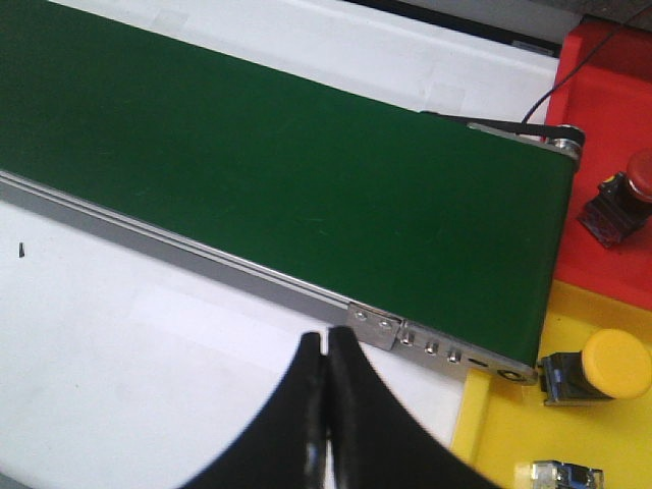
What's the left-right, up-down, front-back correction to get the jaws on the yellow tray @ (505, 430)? 0.117 m to the right, 0.165 m down and 0.163 m forward.
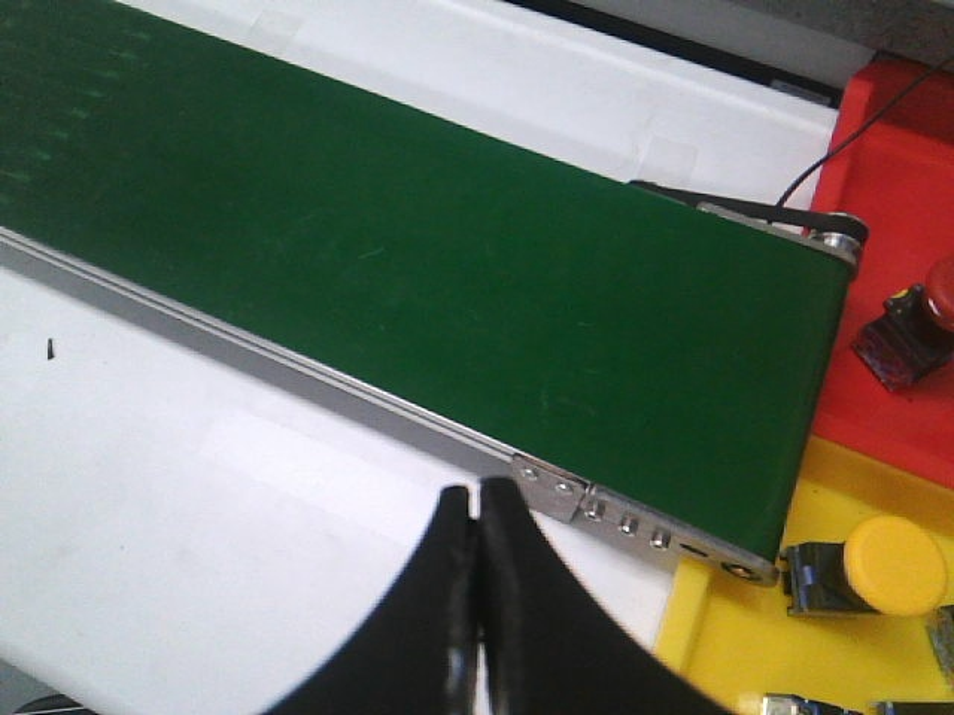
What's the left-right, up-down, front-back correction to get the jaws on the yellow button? 0.157 m to the right, 0.105 m down and 0.128 m forward.
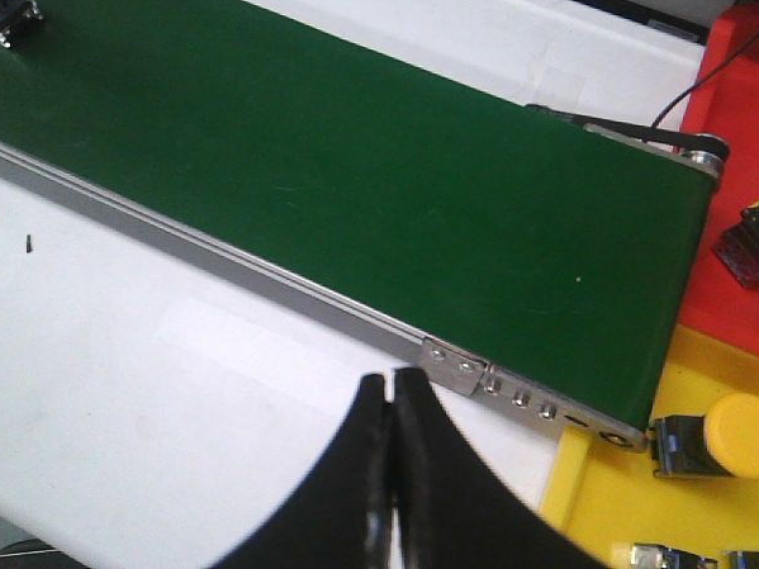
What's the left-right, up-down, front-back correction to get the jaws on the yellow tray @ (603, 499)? 0.114 m to the right, 0.172 m down and 0.168 m forward.
